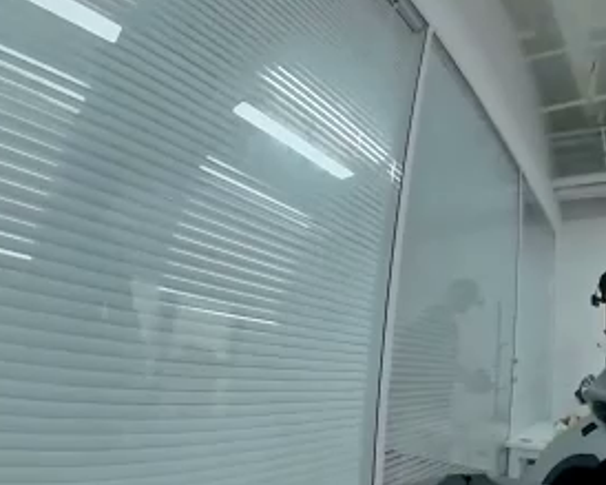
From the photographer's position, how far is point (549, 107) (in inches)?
74.47

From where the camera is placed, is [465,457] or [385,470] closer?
[385,470]

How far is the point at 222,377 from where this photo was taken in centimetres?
60.8

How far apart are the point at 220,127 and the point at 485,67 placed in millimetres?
1429

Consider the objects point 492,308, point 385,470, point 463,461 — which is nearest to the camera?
point 385,470

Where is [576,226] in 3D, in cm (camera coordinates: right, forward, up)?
(222.4, 219.9, 24.0)

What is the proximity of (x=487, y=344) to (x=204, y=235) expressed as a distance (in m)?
1.16

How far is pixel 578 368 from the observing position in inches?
70.90

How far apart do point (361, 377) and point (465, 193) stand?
0.84 metres

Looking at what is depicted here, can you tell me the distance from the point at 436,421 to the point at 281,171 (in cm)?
86.9

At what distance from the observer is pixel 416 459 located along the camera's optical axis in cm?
84.3

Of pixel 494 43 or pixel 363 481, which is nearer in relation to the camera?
pixel 363 481

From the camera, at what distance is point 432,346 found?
963 mm

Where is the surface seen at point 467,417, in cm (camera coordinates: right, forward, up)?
(57.4, 104.0, -66.3)

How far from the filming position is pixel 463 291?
1122mm

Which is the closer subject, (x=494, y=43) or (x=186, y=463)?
(x=186, y=463)

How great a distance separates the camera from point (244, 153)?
0.70 m

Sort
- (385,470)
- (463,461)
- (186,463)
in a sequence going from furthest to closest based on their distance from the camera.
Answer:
1. (463,461)
2. (385,470)
3. (186,463)

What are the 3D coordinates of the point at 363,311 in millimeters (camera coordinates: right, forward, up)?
(143, 827, -169)

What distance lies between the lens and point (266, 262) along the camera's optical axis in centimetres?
69.8

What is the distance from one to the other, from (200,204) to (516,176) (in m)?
1.68

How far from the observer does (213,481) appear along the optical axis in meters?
0.55

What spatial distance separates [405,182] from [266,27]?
0.53 meters
